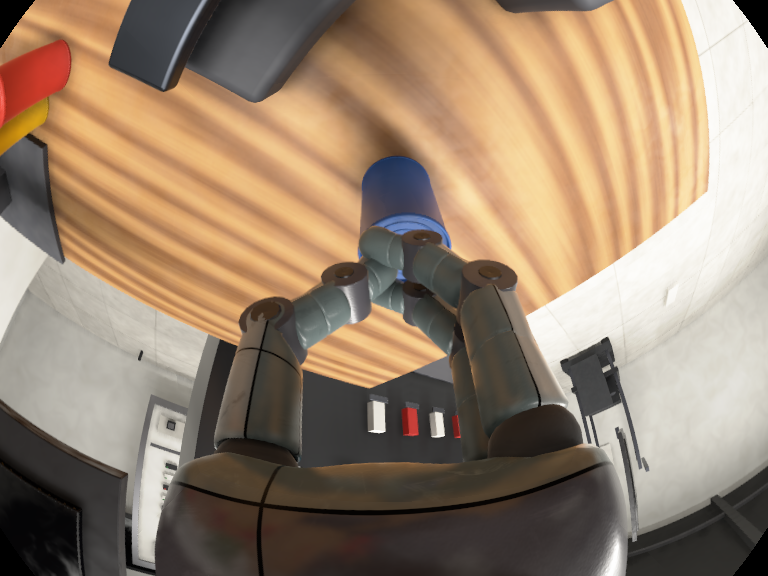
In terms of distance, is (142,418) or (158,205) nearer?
(158,205)

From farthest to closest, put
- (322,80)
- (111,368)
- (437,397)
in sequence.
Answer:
(111,368) > (437,397) > (322,80)

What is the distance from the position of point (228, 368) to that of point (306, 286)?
450 mm

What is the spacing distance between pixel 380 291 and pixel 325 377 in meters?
0.760

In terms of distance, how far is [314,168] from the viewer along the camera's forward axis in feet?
0.706

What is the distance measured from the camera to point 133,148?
0.534ft

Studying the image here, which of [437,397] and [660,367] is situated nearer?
[437,397]

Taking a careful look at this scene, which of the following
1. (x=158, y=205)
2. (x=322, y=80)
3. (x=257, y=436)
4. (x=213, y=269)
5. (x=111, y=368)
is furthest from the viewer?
(x=111, y=368)

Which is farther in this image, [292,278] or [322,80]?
[292,278]

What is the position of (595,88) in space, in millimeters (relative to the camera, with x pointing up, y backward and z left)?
(175, -141, -186)

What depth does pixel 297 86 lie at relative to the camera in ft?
0.518

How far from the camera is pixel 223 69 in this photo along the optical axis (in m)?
0.104

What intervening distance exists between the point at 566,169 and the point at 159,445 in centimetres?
358.5

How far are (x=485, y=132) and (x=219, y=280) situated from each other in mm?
352

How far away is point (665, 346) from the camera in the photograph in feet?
9.385

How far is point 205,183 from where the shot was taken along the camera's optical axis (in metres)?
0.212

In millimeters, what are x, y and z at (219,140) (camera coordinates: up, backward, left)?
(127, -182, 142)

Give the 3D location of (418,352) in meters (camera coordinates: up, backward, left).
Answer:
(-0.119, -0.490, -0.063)

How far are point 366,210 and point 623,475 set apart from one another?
564.4cm

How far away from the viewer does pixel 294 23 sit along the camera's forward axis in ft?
0.299

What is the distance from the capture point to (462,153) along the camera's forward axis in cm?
20.7

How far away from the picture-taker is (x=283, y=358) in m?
0.070

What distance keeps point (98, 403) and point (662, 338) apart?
813.1 cm
